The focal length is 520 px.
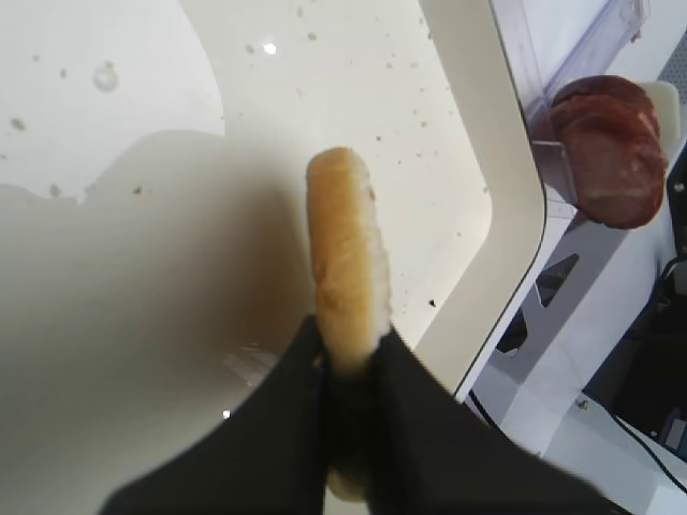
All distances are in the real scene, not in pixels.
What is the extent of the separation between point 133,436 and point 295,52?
12.6cm

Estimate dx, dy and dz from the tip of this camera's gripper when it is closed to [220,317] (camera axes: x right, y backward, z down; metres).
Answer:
(-0.040, -0.045, -0.001)

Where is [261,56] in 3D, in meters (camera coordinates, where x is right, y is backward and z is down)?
(-0.025, -0.159, -0.053)

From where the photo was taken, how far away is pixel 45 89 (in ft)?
0.399

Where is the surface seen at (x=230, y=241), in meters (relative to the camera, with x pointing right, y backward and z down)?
(-0.036, -0.163, 0.003)

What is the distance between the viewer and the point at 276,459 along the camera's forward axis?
0.064m

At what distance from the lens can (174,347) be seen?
0.157 m

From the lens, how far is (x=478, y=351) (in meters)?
0.239

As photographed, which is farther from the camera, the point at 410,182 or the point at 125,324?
the point at 410,182

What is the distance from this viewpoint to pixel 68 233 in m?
0.131

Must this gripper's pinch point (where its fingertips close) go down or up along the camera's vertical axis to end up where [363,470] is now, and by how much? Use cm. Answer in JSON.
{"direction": "down", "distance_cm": 1.9}

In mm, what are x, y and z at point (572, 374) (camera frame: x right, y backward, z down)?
(224, -520, 140)

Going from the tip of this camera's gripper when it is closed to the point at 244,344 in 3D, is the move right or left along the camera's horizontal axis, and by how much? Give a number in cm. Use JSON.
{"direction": "left", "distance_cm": 3.4}

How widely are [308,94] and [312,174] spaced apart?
0.068 meters

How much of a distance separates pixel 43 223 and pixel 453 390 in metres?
0.175

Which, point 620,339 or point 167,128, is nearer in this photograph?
point 167,128

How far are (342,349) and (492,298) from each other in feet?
0.552

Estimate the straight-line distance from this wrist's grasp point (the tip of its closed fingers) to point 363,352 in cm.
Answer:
2.2

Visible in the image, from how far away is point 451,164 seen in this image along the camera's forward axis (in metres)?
0.238

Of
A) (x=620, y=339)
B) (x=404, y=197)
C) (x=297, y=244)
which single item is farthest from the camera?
(x=620, y=339)

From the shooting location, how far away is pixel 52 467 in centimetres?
13.9

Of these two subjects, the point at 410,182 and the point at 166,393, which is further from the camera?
the point at 410,182

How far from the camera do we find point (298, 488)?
2.22 inches

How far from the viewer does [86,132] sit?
129 mm

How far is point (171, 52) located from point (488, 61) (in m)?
0.128

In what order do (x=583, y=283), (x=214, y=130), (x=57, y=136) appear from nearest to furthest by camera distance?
(x=57, y=136) < (x=214, y=130) < (x=583, y=283)

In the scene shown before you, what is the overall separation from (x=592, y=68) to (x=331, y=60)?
0.210 metres
